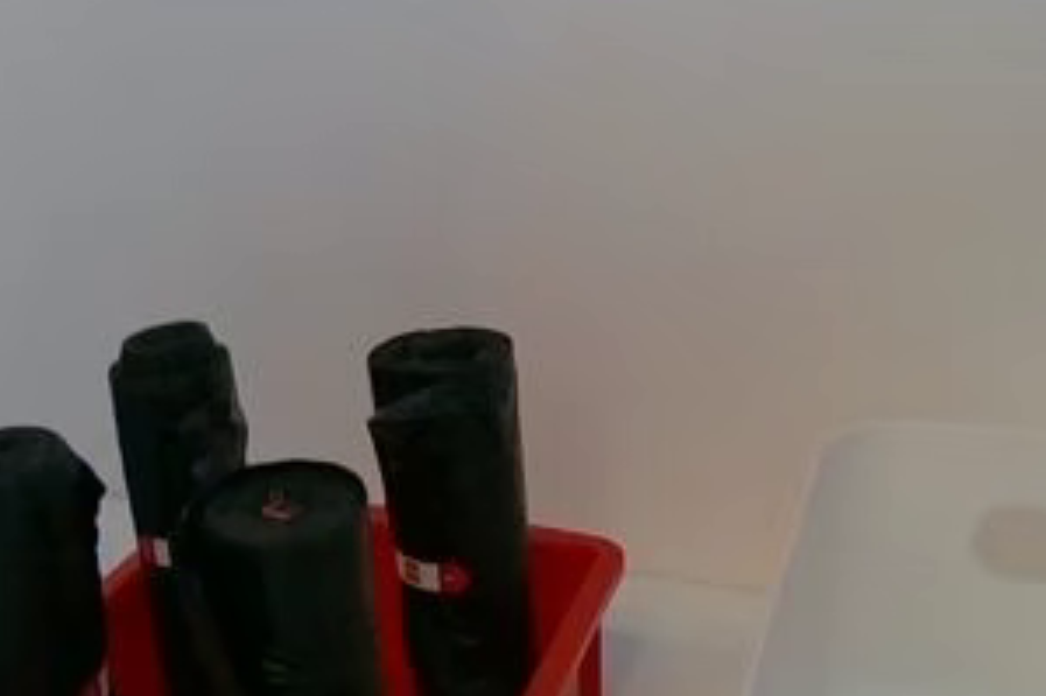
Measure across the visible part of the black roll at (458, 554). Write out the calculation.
Physical size: about 4.1 cm
Edge pixels: (399, 559), (525, 550)
Size in the image = sqrt((525 - 399)^2 + (559 - 550)^2) = 126 px
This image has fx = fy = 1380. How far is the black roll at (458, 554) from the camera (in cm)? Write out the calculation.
Depth = focal length * physical size / size in the image = 1380 * 4.1 / 126 = 44.9 cm
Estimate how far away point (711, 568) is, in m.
0.61
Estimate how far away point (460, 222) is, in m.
0.58
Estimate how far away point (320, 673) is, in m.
0.34
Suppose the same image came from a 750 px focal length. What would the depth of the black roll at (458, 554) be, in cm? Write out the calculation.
Depth = focal length * physical size / size in the image = 750 * 4.1 / 126 = 24.4 cm
